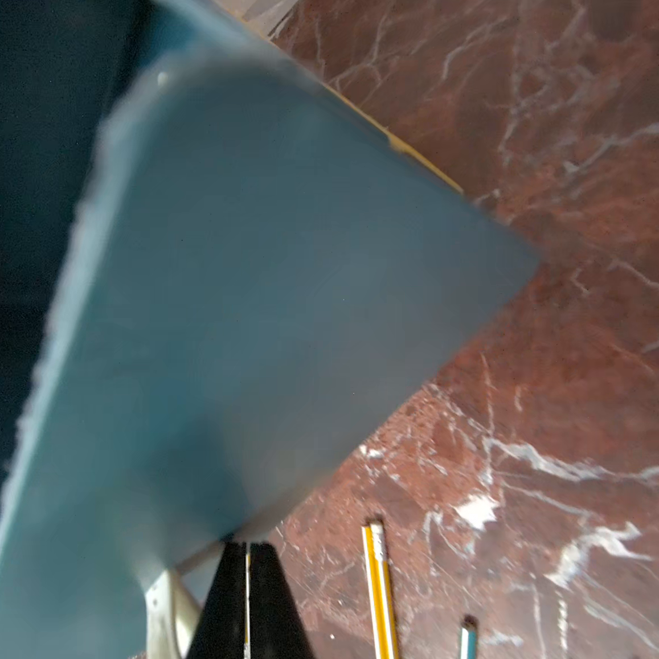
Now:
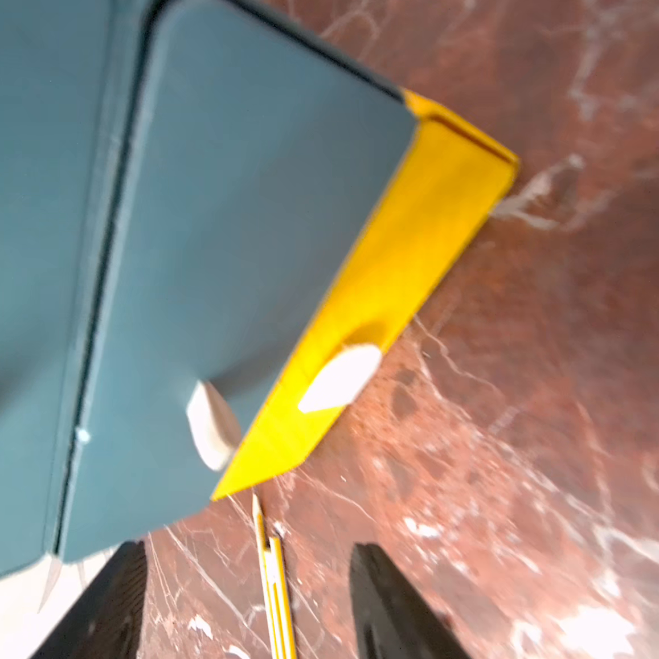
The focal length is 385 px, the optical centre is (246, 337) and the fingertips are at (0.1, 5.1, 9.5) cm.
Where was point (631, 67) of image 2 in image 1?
[533, 137]
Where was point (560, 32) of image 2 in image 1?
[497, 107]
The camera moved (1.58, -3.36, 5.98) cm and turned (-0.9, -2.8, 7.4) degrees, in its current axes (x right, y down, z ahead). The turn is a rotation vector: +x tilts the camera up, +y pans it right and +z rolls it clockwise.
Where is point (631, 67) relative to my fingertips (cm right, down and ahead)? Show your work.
Same point in image 1: (533, 137)
Lens distortion: small
Without the rotation = (533, 137) rotated by (0.9, 2.8, -7.4) degrees = (536, 83)
Shift in x = 536 - 631 = -95 px
Pixels from centre = 536 - 246 = 290 px
Depth = (focal length × move right - pixels from centre × move ahead) / shift = (385 × 1.58 - 290 × 5.98) / (-95) = (608.3 - 1734.2) / (-95) = -1125.9 / (-95) = 11.9 cm
Right of the camera ≈ 12.0 cm
Down from the camera ≈ -7.9 cm
Offset = (right, down, depth) - fingertips = (12.0, -7.9, 11.9) - (0.1, 5.1, 9.5) = (11.9, -13.0, 2.4) cm
Is that point where the fingertips would close? no
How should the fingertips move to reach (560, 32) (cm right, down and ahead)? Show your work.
Same point in image 1: (497, 107)
Lens distortion: small
Without the rotation = (497, 107) rotated by (0.9, 2.8, -7.4) degrees = (493, 58)
Shift in x = 493 - 560 = -67 px
Pixels from centre = 493 - 246 = 247 px
Depth = (focal length × move right - pixels from centre × move ahead) / shift = (385 × 1.58 - 247 × 5.98) / (-67) = (608.3 - 1477.06) / (-67) = -868.76 / (-67) = 13.0 cm
Right of the camera ≈ 10.7 cm
Down from the camera ≈ -9.7 cm
Offset = (right, down, depth) - fingertips = (10.7, -9.7, 13.0) - (0.1, 5.1, 9.5) = (10.6, -14.8, 3.5) cm
Is that point where the fingertips would close? no
